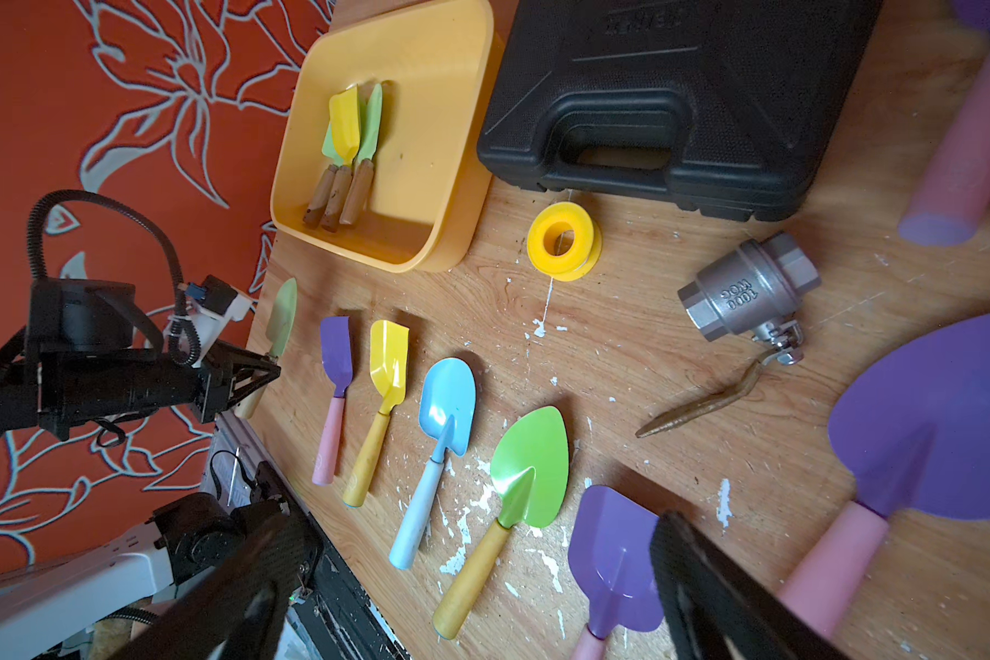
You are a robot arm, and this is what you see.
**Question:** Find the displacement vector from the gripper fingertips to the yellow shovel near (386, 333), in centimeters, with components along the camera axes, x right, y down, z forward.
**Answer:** [-10.5, -3.8, 33.6]

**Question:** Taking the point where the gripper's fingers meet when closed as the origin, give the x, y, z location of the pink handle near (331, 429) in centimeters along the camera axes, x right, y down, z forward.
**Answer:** [-18.9, 8.0, 38.8]

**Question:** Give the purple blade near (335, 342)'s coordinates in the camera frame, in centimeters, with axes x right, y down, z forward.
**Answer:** [-18.9, 2.5, 49.8]

